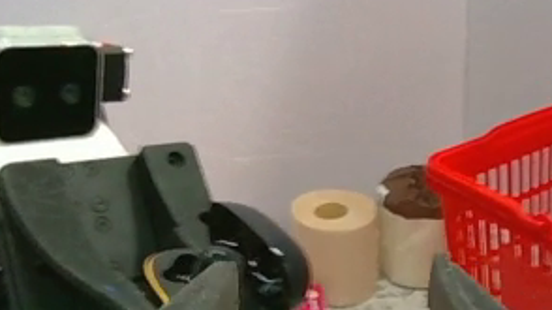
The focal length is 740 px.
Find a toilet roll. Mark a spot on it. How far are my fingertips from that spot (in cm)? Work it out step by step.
Where the fingertips would meet: pixel (333, 278), depth ≈ 14.9 cm
Toilet roll: pixel (333, 220), depth ≈ 85.9 cm
Ahead = object depth - fingertip depth = 85.9 - 14.9 = 71.0 cm
Right of the fingertips ≈ -0.7 cm
Down from the fingertips ≈ 2.5 cm
Distance = sqrt(ahead^2 + right^2 + down^2) = sqrt(71.0^2 + (-0.7)^2 + 2.5^2) = 71.0 cm
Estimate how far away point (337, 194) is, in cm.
91.2
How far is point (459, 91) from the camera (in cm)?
109.3
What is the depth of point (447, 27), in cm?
103.7
